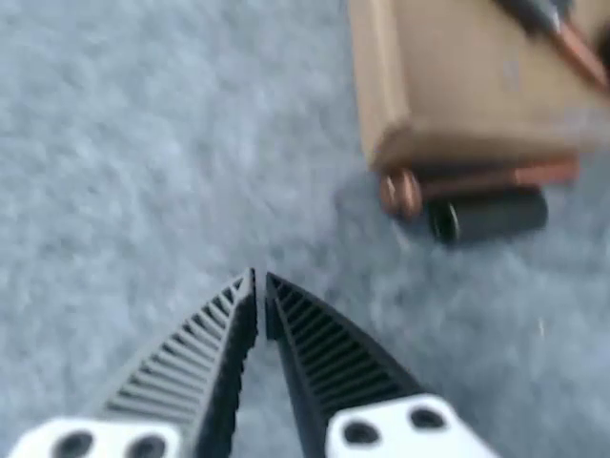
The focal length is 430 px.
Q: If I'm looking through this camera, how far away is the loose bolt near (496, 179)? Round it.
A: 0.14 m
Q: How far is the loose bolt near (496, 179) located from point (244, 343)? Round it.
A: 0.10 m
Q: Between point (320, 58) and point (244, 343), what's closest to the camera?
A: Point (244, 343)
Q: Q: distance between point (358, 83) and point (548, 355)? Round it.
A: 0.11 m
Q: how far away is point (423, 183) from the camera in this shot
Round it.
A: 0.14 m
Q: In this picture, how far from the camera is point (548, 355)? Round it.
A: 0.14 m
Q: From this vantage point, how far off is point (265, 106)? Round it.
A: 0.15 m
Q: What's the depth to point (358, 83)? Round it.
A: 0.15 m
